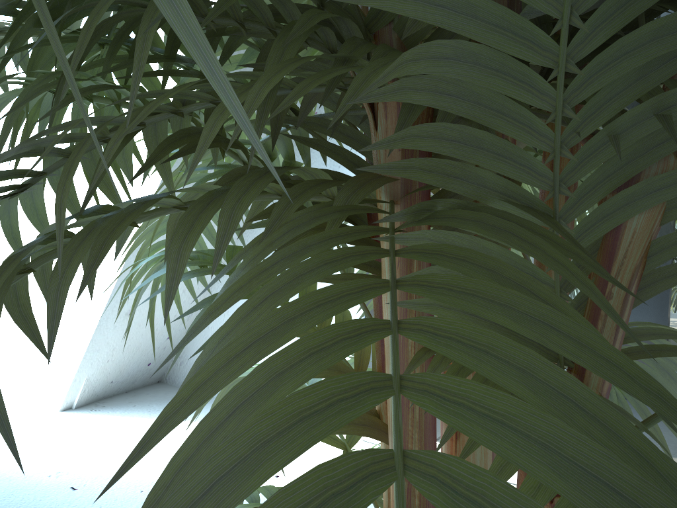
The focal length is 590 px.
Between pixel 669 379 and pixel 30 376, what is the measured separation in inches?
88.3

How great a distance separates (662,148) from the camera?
0.23m

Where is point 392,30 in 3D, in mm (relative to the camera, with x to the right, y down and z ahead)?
(27, -112, 294)

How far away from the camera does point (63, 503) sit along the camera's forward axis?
147 centimetres

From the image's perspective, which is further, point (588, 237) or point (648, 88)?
point (588, 237)

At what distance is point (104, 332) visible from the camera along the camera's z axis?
1.97 meters

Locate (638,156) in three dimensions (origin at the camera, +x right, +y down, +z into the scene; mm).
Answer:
(122, -40, 238)

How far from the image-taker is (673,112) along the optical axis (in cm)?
22

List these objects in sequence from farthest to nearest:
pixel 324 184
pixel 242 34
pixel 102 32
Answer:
1. pixel 242 34
2. pixel 102 32
3. pixel 324 184

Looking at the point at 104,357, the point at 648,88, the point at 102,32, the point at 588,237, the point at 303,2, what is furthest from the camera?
the point at 104,357

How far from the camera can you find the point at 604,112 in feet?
0.74

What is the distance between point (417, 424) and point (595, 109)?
184 millimetres

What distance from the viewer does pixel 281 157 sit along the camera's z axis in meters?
0.56

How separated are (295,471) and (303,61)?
1586mm

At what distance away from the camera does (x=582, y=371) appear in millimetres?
280

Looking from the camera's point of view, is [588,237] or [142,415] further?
[142,415]

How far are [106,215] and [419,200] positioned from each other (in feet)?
0.51

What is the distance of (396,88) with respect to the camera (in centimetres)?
21

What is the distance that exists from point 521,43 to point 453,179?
61mm

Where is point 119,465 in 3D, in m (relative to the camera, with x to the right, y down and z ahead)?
(-0.63, 0.61, 1.69)

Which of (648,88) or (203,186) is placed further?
(203,186)

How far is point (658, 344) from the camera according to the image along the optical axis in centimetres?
37
